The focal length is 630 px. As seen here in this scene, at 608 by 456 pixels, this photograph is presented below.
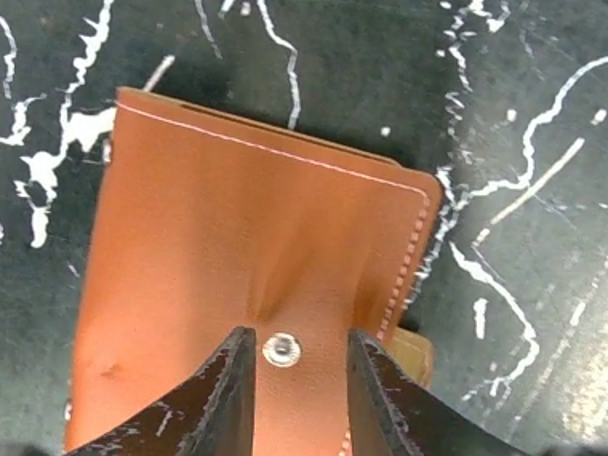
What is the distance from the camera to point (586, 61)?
0.146 m

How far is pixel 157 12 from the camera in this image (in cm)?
15.5

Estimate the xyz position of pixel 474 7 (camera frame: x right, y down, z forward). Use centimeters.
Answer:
(3.9, -5.1, 14.7)

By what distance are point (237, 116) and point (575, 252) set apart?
9.1 cm

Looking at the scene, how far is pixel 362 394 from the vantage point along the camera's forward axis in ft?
0.362

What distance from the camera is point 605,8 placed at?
143mm

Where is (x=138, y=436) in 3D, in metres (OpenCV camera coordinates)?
(-0.022, 0.028, 0.084)

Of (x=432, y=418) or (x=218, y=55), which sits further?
(x=218, y=55)

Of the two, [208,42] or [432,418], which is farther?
[208,42]

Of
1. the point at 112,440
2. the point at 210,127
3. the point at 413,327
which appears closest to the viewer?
the point at 112,440

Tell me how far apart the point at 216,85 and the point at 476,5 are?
0.064 metres

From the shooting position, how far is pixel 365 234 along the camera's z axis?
5.77 inches

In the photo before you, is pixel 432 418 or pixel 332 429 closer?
pixel 432 418

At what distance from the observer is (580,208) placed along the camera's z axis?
0.505ft

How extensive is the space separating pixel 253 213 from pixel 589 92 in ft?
0.275

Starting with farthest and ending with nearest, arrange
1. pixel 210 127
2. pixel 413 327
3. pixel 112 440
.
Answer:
1. pixel 413 327
2. pixel 210 127
3. pixel 112 440

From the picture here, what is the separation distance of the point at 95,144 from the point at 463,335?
0.356 ft

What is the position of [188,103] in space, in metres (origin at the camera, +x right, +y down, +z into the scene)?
(-0.027, -0.029, 0.150)

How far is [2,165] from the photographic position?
16.9cm

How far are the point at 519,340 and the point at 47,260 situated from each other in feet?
0.426

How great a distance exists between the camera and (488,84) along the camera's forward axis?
0.150 metres

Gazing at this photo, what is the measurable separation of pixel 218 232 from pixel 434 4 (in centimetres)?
7.3

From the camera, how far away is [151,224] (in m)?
0.153
